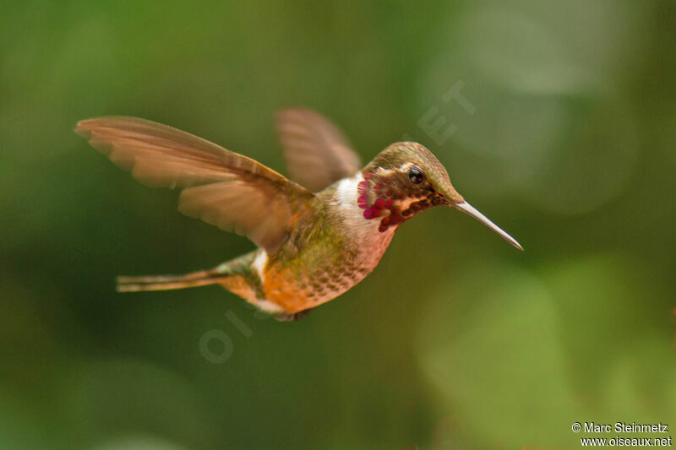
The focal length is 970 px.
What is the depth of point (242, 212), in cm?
18.4
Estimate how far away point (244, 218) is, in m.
0.185
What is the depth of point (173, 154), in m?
0.163
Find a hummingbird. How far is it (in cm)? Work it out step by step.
Position in the image: (281, 208)
Edge pixels: (75, 131), (521, 249)
Size in the image = √((521 − 75)² + (249 − 131)²) = 461 px
Real size ≈ 8.7 cm
Distance = focal length × real size / size in the image = 970 × 8.7 / 461 = 18.3 cm
